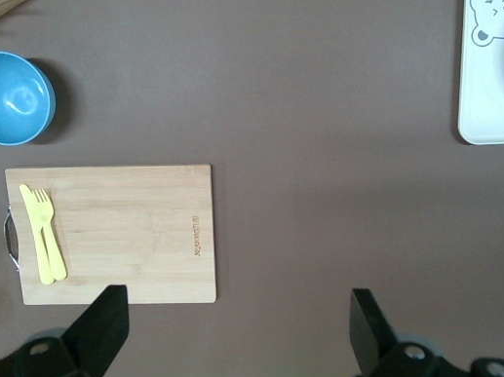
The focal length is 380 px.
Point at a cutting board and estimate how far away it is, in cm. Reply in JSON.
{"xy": [134, 225], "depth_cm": 61.7}
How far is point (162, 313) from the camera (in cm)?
65.6
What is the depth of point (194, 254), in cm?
62.7
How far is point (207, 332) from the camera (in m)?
0.66
